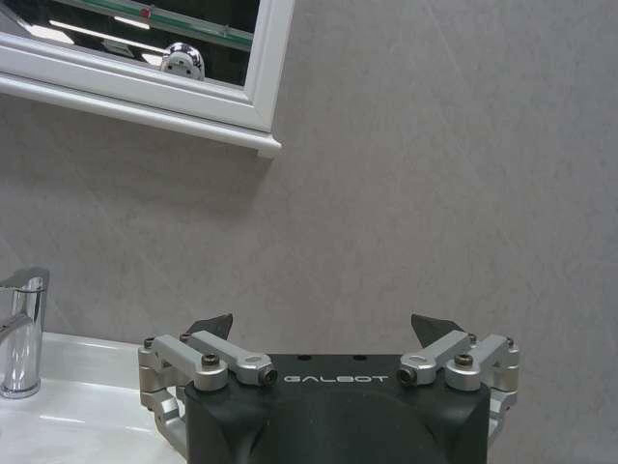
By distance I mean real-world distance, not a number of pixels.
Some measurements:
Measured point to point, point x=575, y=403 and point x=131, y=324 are 90 cm apart.
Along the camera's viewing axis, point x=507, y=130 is 70 cm out.
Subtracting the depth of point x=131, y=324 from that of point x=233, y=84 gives -10 cm.
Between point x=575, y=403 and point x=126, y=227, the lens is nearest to point x=126, y=227.
